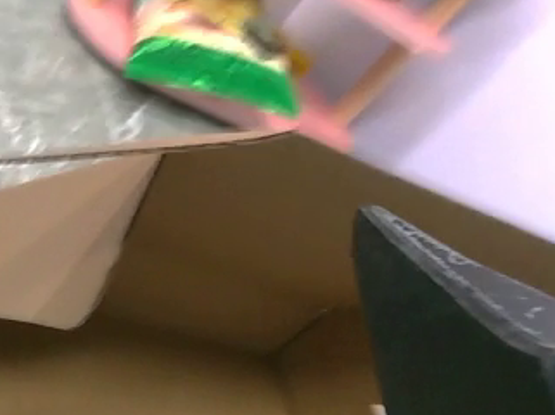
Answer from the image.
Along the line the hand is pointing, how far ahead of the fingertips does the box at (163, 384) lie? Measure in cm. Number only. 6.4
